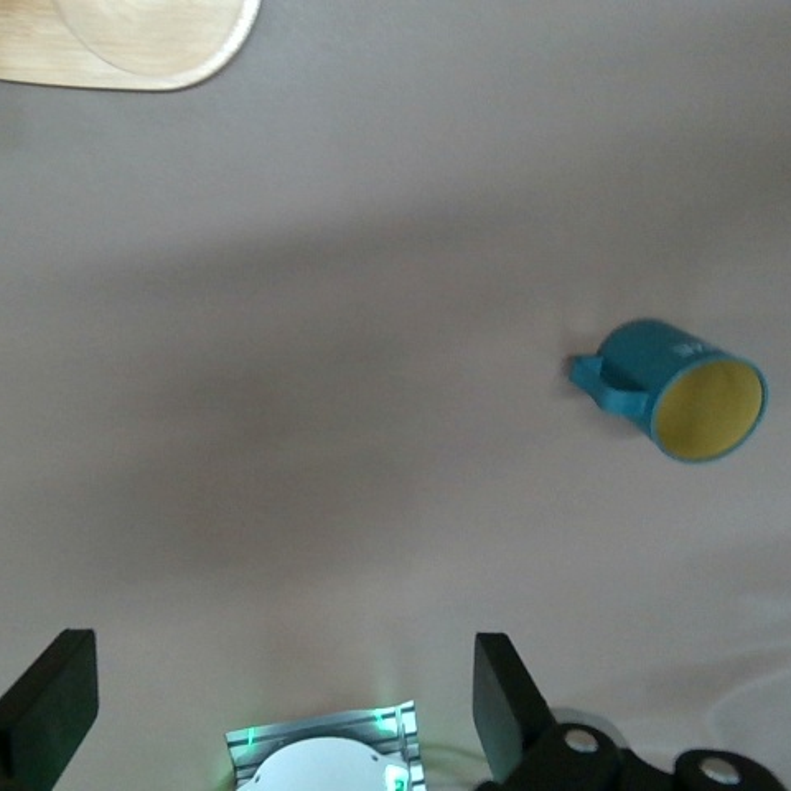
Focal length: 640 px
Is the cup positioned on the right or on the left of the bamboo cutting board @ (131, 45), as seen in the image?
Answer:
right
What's the vertical direction in the image for the gripper to retreat from the cup?
Answer:
down
For moving the cup to the bamboo cutting board @ (131, 45), state the direction in the image: up or down.
Answer:
up
